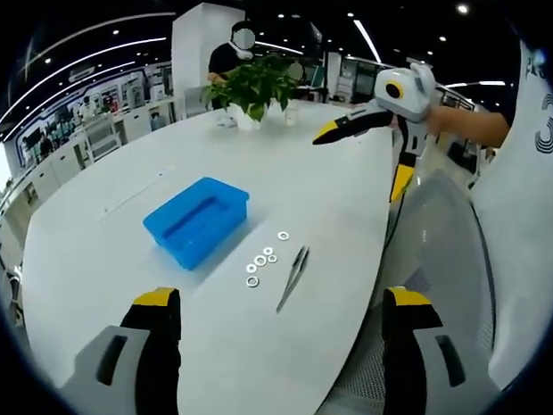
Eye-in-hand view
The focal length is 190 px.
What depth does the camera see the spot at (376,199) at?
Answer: 418 millimetres.
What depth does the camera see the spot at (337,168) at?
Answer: 531 millimetres.
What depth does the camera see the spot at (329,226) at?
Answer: 347 millimetres.
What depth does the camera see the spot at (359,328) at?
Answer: 195 millimetres.
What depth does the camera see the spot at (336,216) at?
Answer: 367 millimetres.
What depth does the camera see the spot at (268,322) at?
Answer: 209 millimetres.
